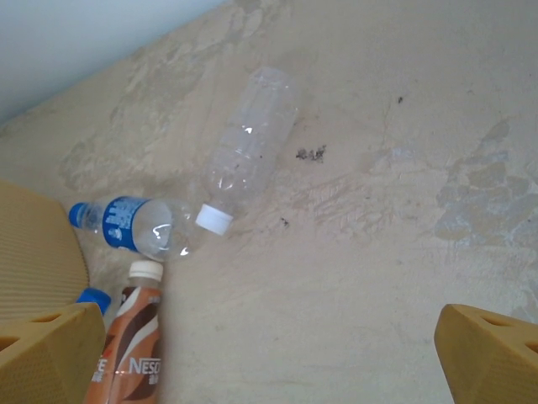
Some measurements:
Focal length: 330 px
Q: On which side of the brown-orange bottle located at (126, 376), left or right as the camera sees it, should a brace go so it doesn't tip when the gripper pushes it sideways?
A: Left.
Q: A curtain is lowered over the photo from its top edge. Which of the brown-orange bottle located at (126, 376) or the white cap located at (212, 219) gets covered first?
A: The white cap.
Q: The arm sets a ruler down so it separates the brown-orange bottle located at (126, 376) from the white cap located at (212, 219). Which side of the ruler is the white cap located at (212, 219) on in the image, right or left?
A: Right.
